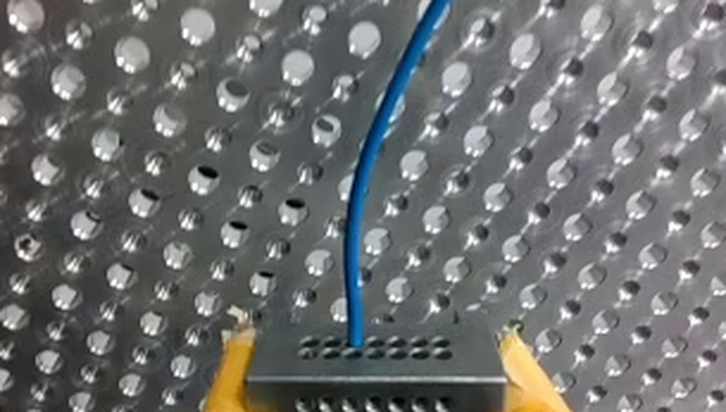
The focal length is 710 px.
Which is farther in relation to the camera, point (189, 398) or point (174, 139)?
point (189, 398)

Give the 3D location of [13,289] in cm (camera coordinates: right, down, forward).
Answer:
(-11.2, 2.7, 22.9)

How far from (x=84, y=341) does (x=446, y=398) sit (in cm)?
16.8

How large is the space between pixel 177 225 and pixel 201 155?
0.081ft

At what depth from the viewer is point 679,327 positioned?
0.806ft

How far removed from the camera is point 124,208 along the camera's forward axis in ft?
0.718

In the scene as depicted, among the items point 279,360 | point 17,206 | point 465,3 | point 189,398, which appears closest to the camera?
point 279,360

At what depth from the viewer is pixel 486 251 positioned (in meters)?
0.230

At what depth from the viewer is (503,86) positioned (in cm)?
20.7

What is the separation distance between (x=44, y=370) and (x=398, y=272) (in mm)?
126

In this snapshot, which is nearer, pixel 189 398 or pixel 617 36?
pixel 617 36

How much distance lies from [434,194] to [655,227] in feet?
0.237

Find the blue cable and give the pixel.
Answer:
(353, 275)

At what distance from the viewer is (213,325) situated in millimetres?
238

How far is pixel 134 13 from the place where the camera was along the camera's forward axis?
195 millimetres

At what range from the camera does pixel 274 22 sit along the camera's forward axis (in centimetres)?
19.7

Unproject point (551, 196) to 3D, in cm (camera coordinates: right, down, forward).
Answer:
(5.8, -0.3, 22.2)

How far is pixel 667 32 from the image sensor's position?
20.2 centimetres
